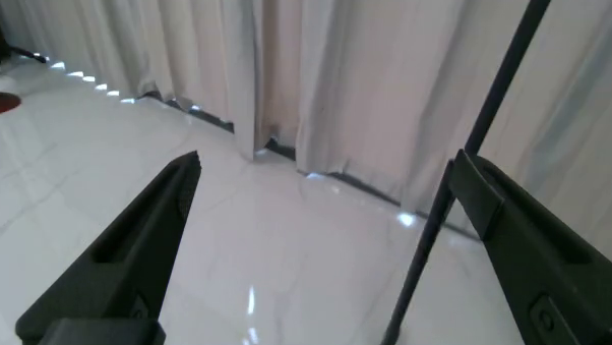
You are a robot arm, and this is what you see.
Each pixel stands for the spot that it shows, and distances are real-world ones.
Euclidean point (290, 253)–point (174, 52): 1.42 meters
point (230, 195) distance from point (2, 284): 0.85 meters
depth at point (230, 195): 1.52 meters
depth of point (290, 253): 1.28 meters
